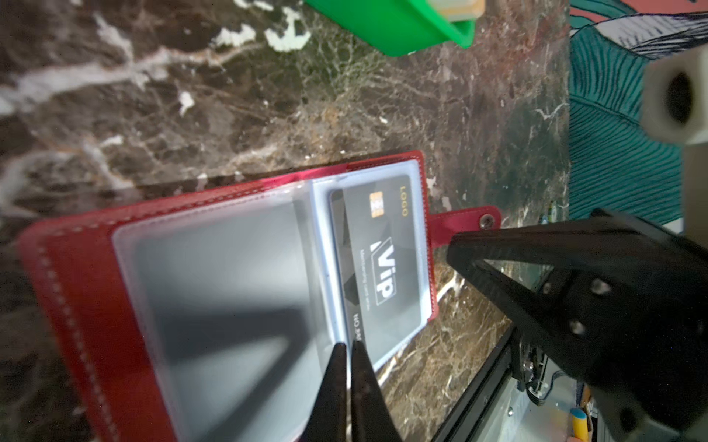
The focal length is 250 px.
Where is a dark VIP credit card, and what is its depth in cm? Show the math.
Location: (372, 210)
Endpoints: (369, 183), (390, 349)
Size in the image = √((390 − 369)² + (349 − 183)²) = 167 px
Actual size ≈ 8.4 cm
Depth = focal length × actual size ÷ size in the image = 250 × 8.4 ÷ 167 = 12.6 cm
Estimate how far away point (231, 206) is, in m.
0.09
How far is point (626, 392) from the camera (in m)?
0.10
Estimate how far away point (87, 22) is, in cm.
6.5
